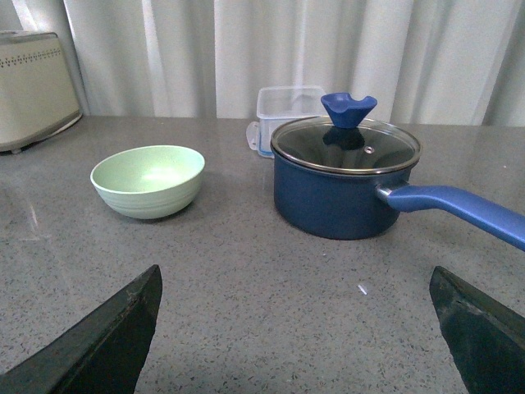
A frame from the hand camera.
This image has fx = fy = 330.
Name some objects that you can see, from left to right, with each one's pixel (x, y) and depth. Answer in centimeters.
- beige toaster: [38, 101]; 60.1 cm
- light green bowl: [157, 181]; 45.3 cm
- clear plastic container: [276, 106]; 71.0 cm
- blue pot with lid: [344, 174]; 30.9 cm

